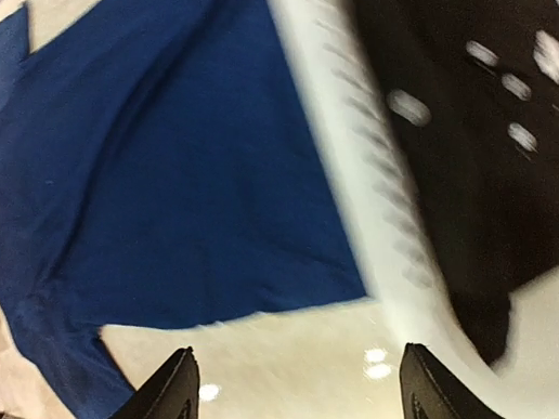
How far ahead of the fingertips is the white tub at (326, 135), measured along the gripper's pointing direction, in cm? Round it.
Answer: 7
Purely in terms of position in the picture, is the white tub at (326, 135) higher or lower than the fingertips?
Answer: higher
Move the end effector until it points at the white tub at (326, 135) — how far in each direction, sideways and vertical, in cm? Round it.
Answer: right by 1 and up by 4
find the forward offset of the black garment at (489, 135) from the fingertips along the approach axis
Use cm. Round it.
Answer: 18
